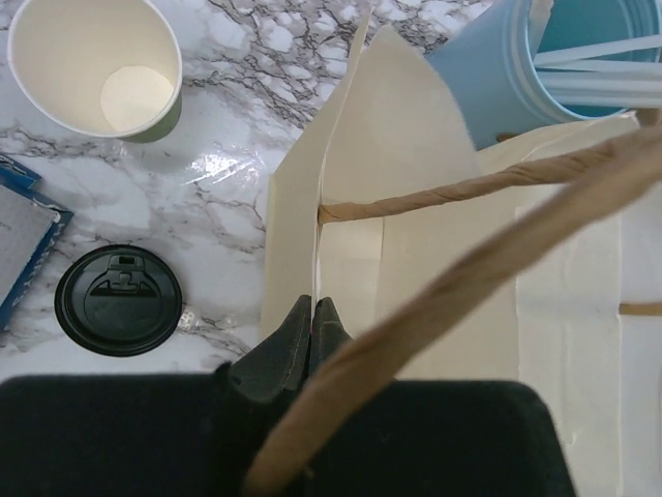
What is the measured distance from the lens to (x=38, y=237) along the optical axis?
11.72 inches

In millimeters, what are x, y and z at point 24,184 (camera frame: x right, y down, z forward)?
(-235, -52, 304)

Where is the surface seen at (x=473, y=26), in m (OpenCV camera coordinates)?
(0.104, -0.170, 0.300)

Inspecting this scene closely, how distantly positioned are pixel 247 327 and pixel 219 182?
133 millimetres

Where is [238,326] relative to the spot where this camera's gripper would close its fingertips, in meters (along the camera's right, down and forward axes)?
(-0.081, 0.048, 0.223)

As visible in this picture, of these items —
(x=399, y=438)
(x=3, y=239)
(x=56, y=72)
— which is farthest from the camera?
(x=3, y=239)

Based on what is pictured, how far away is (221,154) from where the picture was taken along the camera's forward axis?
352mm

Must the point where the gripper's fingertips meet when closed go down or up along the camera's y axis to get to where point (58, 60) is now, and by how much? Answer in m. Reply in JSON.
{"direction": "up", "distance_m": 0.138}

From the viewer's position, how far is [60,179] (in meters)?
0.325

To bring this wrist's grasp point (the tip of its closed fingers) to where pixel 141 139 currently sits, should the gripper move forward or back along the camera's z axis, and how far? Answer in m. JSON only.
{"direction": "forward", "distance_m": 0.136}

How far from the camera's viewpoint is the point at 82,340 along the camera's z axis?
323mm

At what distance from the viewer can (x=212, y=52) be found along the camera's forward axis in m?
0.341

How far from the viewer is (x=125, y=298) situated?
1.099 feet

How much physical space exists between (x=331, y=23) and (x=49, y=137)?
0.840 ft

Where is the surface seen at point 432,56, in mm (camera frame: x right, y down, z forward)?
(90, -178, 365)

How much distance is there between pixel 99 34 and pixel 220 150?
11.8cm

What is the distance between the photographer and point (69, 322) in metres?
0.319

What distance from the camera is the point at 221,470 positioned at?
0.042 metres

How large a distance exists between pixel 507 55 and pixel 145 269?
0.313 metres

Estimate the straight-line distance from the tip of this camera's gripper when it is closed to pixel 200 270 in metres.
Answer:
0.238

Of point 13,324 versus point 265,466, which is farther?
point 13,324

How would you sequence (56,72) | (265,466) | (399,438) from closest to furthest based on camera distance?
(399,438)
(265,466)
(56,72)

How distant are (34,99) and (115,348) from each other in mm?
199

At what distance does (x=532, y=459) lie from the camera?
0.097 feet

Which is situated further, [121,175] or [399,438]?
[121,175]

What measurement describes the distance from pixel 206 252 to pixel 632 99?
13.10 inches

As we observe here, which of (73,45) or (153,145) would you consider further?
(153,145)
